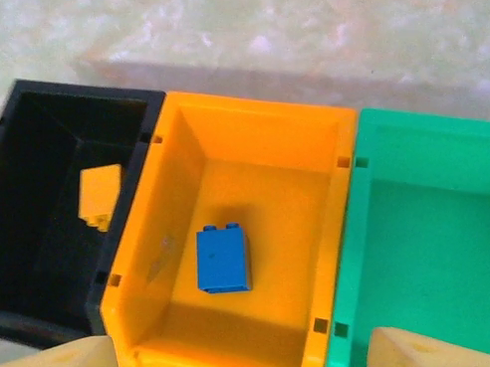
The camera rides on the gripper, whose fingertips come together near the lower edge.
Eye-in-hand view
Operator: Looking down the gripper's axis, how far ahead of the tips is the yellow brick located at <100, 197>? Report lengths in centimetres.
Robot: Projected onto the approach axis, the distance from the fingertips to the yellow brick located at <100, 197> comes to 19.1 cm.
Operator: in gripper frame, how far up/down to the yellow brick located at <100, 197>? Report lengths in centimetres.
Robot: The TCP, moving up or down in the tool frame to center on the yellow brick located at <100, 197>, needs to go 4.7 cm down.
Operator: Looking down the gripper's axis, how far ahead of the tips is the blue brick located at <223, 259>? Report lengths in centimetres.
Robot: Projected onto the approach axis, the distance from the fingertips to the blue brick located at <223, 259> comes to 14.5 cm.
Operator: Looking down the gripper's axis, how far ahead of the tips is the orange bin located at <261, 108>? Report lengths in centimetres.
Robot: Projected onto the approach axis, the distance from the fingertips to the orange bin located at <261, 108> comes to 16.7 cm.
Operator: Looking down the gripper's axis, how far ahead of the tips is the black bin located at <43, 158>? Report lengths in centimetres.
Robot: Projected onto the approach axis, the distance from the fingertips to the black bin located at <43, 158> comes to 22.2 cm.
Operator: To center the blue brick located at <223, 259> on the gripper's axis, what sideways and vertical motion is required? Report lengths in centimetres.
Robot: In the gripper's frame, pointing the fingers straight at the blue brick located at <223, 259> calls for a shift of 0.9 cm to the left and 7.0 cm down.
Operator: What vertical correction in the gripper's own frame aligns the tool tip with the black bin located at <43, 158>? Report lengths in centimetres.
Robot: The up/down move of the end effector in its own frame that lines it up with the black bin located at <43, 158> is 2.7 cm down.
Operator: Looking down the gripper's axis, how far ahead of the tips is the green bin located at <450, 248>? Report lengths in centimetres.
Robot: Projected onto the approach axis, the distance from the fingertips to the green bin located at <450, 248> comes to 15.4 cm.
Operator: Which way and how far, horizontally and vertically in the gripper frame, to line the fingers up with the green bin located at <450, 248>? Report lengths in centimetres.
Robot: The in-plane displacement from the gripper axis to the green bin located at <450, 248> amounts to 14.5 cm to the right and 6.8 cm down.
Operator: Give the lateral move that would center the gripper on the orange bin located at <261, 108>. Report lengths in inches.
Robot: Lining my fingers up with the orange bin located at <261, 108> takes a sideways move of 0.6 in to the right.
